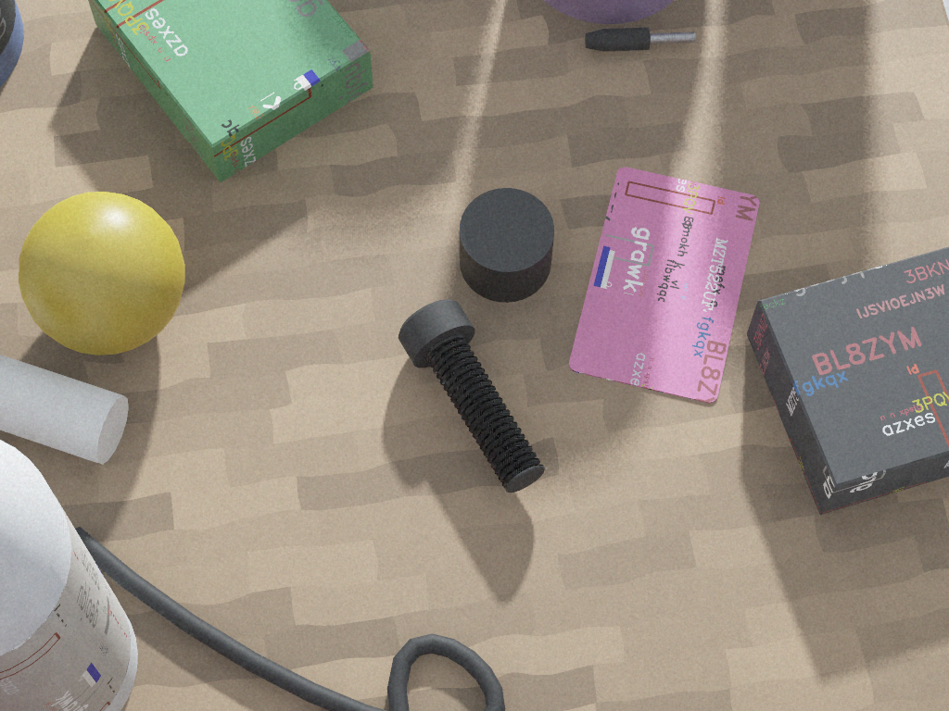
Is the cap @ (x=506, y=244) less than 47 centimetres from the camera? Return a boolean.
false
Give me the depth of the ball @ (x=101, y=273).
61.1 centimetres
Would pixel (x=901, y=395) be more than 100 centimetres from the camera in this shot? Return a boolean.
false
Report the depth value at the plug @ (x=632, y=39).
70.4 centimetres
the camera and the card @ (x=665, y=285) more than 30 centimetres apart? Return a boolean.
true
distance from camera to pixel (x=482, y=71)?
70.7 centimetres
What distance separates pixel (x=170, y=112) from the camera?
69.0 centimetres
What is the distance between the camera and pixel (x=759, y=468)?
64.2 centimetres
